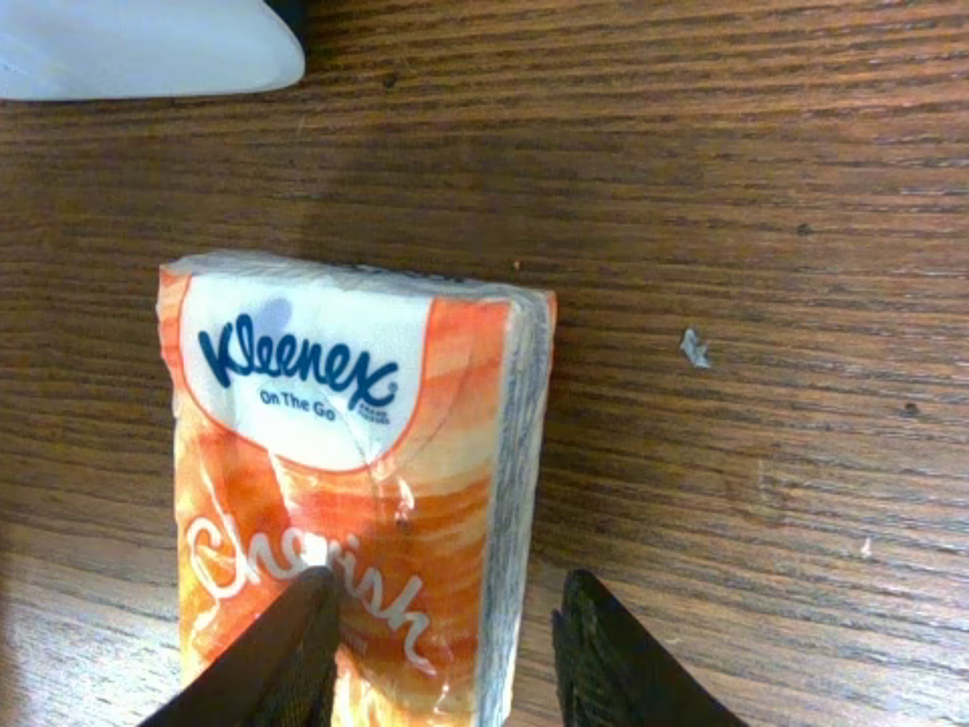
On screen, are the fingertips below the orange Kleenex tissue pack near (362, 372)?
Yes.
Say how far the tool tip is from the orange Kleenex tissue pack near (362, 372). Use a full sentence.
The orange Kleenex tissue pack near (362, 372) lies roughly 0.038m from the fingertips.
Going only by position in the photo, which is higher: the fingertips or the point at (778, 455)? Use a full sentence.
In the photo, the point at (778, 455) appears higher than the fingertips.
